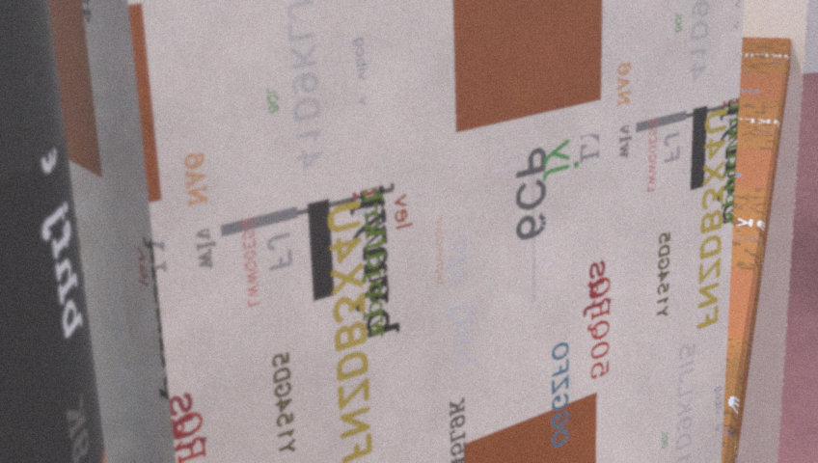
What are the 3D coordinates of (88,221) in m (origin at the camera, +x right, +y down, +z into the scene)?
(-0.064, -0.002, 0.266)

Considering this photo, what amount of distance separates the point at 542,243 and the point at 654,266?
39 mm

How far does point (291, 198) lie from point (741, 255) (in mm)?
375

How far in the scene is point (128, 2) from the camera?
227mm

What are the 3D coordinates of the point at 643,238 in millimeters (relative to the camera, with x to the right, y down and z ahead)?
(57, 2, 320)

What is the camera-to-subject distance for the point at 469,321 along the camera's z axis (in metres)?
0.292

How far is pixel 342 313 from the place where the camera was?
10.67 inches

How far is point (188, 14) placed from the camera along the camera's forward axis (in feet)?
0.767

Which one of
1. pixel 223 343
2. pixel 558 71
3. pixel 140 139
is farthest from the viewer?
pixel 558 71

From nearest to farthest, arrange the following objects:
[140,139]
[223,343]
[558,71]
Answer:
[140,139] → [223,343] → [558,71]

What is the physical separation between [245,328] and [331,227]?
26 mm

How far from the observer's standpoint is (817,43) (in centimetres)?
416.6

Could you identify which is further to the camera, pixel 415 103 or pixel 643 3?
pixel 643 3

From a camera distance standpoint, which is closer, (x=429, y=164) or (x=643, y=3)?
(x=429, y=164)

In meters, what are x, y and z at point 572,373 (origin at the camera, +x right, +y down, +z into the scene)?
(0.039, 0.034, 0.317)

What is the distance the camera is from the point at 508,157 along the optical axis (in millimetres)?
287

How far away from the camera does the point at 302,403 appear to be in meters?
0.271

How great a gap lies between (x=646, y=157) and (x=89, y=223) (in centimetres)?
13.0

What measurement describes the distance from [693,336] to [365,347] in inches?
4.08

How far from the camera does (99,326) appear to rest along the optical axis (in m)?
0.274

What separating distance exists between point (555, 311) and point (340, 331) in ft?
0.197

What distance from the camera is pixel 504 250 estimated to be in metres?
0.293
